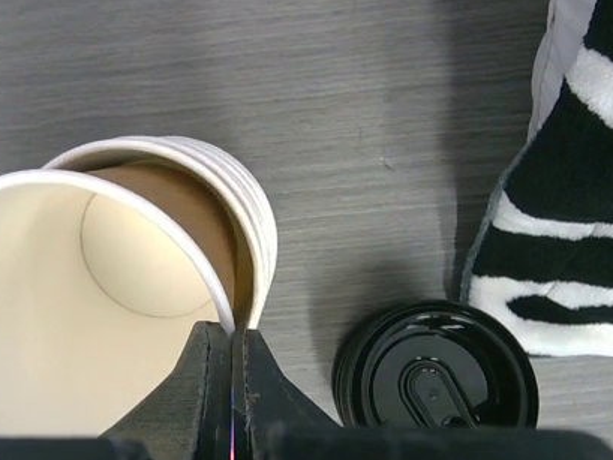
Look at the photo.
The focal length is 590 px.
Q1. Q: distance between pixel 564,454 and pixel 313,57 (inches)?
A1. The distance is about 12.6 in.

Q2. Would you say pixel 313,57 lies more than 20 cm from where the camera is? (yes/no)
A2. Yes.

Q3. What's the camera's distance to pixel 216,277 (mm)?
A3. About 136 mm from the camera.

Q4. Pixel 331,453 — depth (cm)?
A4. It's roughly 3.3 cm from the lens.

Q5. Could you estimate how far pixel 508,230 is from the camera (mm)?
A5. 309 mm.

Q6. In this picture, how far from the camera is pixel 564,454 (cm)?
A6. Approximately 3.5 cm.

